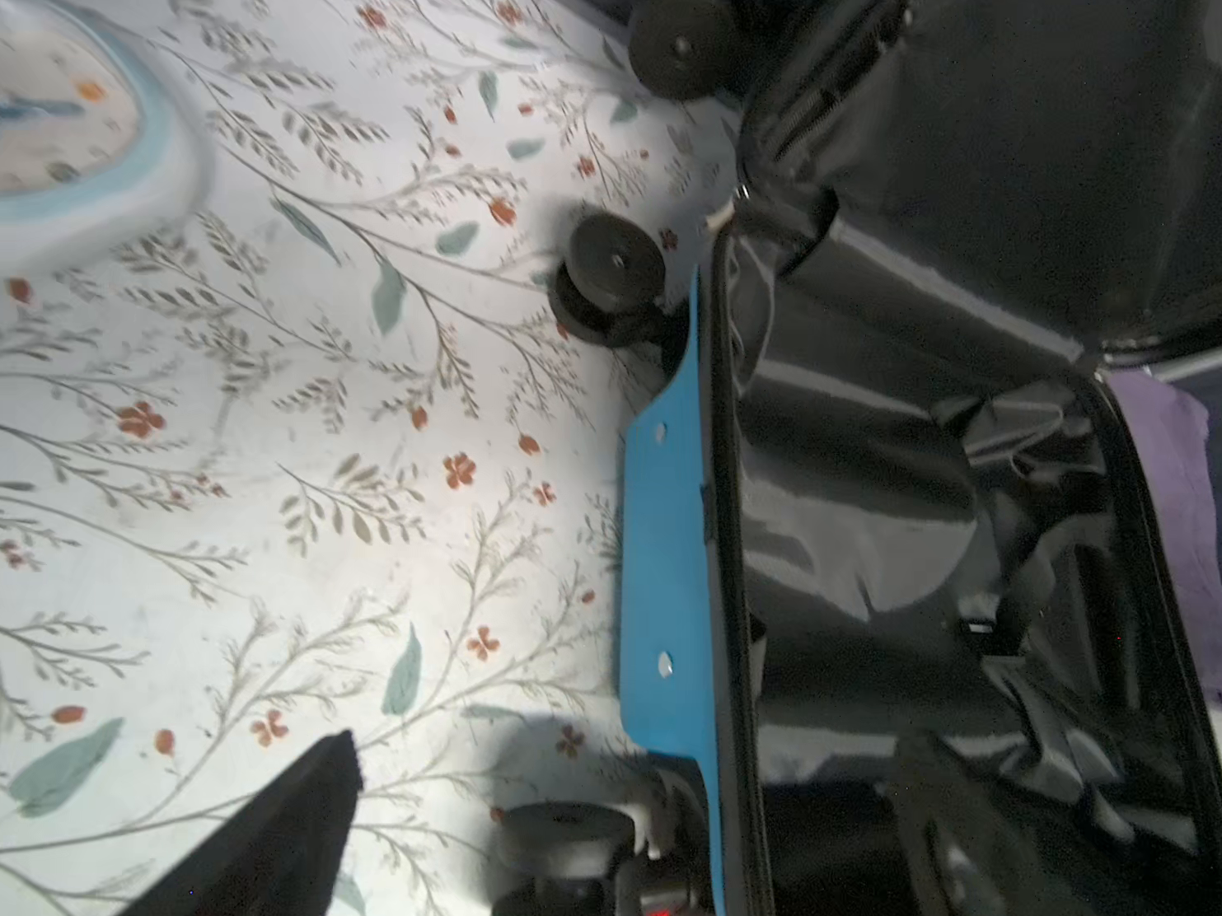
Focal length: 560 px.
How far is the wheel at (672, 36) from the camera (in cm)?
28.0
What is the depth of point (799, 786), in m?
0.287
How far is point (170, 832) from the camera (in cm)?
19.9
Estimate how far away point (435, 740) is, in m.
0.244
